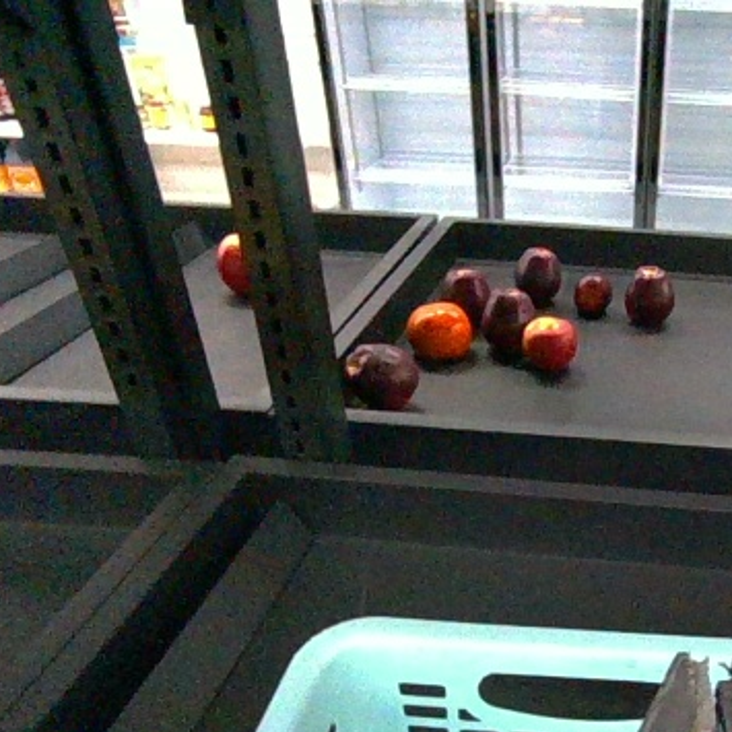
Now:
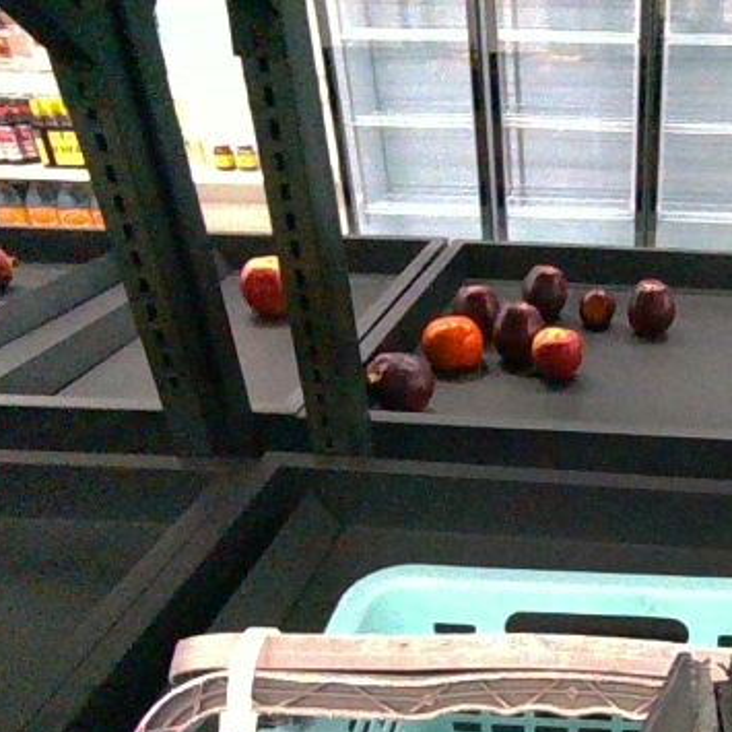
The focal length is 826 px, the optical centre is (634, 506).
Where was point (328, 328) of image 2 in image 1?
[298, 325]
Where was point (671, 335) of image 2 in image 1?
[670, 324]
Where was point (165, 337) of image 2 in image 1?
[120, 330]
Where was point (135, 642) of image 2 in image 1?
[73, 682]
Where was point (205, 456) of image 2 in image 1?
[167, 458]
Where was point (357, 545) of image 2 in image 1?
[330, 558]
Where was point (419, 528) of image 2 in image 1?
[397, 540]
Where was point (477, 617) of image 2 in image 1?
[447, 678]
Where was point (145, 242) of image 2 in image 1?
[95, 228]
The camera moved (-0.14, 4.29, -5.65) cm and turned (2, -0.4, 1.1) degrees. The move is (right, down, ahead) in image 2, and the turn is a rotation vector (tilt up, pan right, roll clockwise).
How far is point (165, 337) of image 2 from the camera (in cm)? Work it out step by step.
Match in image 1: (120, 330)
Lens distortion: small
Corrected for the turn = (120, 330) rotated by (-2, 0.4, -1.1) degrees = (128, 370)
Disparity in x = 128 - 165 = -37 px
Pixels from centre = 128 - 634 = -506 px
Depth = (focal length * move right - pixels from centre * move ahead) / disparity = (826 * (-0.14) - (-506) * (-5.65)) / (-37) = (-115.64 - 2858.9) / (-37) = -2974.54 / (-37) = 80.4 cm
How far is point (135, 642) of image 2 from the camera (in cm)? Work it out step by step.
Match in image 1: (73, 682)
Lens distortion: too large to triangulate
Depth ≈ 62.0 cm
